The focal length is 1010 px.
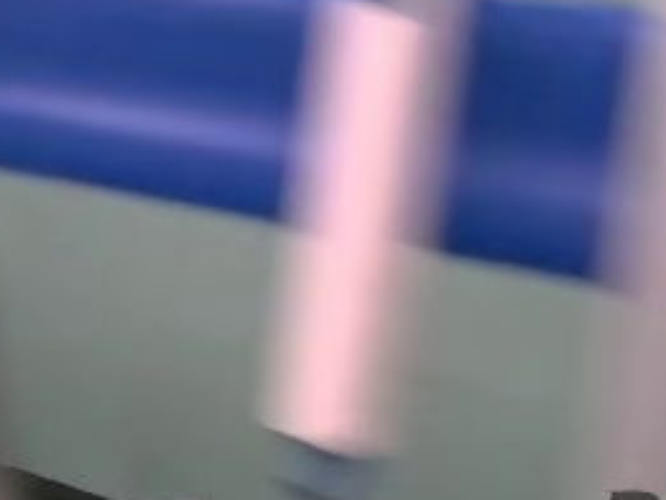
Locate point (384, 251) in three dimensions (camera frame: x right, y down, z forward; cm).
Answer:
(1.2, 0.0, 23.1)

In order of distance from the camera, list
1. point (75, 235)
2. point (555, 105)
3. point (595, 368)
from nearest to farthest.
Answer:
point (555, 105) → point (595, 368) → point (75, 235)

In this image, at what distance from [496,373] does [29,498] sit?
32.8cm

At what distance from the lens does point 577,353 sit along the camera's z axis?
669 millimetres

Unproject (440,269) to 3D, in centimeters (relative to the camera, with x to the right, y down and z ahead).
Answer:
(7.4, 1.2, 69.5)

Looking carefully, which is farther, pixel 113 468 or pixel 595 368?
pixel 113 468

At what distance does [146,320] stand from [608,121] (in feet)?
2.05

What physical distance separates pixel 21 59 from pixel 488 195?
149 millimetres

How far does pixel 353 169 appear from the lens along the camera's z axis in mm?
228

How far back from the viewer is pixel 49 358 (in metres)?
0.88

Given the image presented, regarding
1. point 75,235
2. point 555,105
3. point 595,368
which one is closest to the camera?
point 555,105

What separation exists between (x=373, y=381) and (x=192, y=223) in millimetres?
554

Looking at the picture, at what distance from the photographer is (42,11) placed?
298mm

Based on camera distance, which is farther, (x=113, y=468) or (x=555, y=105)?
(x=113, y=468)

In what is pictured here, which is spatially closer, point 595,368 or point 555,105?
point 555,105

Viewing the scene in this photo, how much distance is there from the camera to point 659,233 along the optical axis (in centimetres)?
22.5

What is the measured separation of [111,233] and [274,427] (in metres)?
0.20

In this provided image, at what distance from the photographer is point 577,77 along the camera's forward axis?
0.787 feet

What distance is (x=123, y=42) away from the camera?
0.29 meters

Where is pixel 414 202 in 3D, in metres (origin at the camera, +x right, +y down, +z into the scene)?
(0.019, -0.011, 0.238)

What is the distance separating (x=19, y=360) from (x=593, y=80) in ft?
2.46

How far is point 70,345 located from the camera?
0.86 metres

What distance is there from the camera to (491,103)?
9.70 inches
